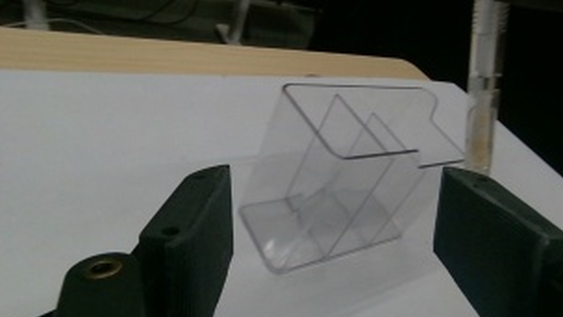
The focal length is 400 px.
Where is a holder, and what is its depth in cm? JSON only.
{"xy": [337, 178], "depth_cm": 20.2}
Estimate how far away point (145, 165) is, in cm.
28.0
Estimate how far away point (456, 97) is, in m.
0.59
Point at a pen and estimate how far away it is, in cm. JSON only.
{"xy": [484, 91], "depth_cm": 15.4}
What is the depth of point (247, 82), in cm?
40.4
